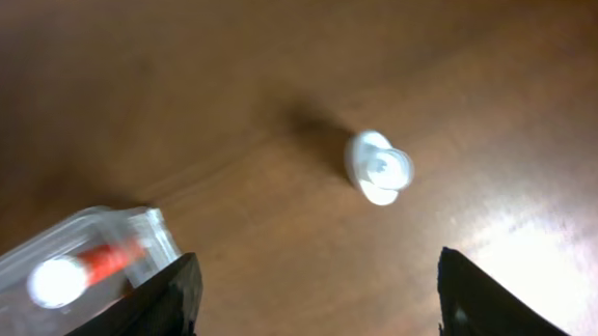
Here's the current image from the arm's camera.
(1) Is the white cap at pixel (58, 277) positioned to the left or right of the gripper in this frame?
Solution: Left.
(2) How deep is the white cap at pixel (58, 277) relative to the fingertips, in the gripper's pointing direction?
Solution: 10.4 cm.
